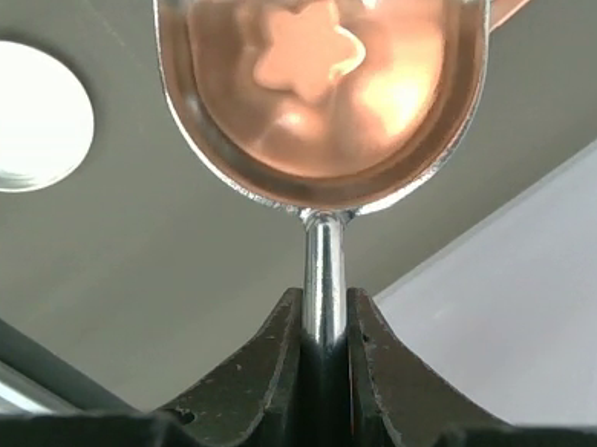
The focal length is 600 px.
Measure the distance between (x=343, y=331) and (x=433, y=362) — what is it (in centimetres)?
42.3

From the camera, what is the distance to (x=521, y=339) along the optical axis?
0.48 metres

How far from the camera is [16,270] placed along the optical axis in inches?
15.72

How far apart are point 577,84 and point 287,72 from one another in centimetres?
42.2

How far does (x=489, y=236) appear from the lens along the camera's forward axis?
0.52m

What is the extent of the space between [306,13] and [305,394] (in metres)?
0.07

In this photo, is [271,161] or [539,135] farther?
[539,135]

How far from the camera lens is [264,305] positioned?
18.87 inches

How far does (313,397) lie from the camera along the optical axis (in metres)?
0.10

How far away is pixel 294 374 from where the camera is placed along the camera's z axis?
0.316 feet

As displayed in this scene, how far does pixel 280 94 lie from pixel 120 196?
0.994 feet

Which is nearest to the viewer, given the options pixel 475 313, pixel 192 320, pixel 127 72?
pixel 127 72

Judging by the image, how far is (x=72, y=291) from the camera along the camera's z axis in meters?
0.42

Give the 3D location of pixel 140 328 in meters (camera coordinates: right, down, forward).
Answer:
(-0.117, 0.078, 0.455)

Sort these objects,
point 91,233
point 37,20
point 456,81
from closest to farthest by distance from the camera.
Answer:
point 456,81 → point 37,20 → point 91,233

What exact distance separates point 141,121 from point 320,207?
11.14 inches

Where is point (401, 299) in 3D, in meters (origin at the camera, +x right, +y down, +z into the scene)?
(0.093, 0.067, 0.530)

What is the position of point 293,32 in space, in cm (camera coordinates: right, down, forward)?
(-0.1, -3.5, 10.9)

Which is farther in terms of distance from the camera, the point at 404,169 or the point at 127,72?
the point at 127,72

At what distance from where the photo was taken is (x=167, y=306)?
1.481ft

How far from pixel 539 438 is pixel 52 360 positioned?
471 millimetres

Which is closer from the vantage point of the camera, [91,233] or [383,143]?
[383,143]

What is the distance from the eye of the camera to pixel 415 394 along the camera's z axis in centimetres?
8.4
